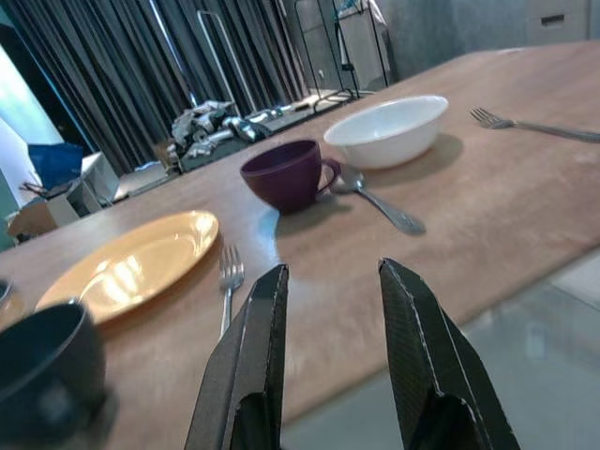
Input: Ignore everything else; how wide is the dark cup at pixel [282, 175]?
(A) 4 cm
(B) 9 cm
Output: B
Input: how far away is the dark cup at pixel [282, 175] from the camera in this shot
(A) 23 cm
(B) 71 cm
(C) 13 cm
(D) 40 cm
Output: D
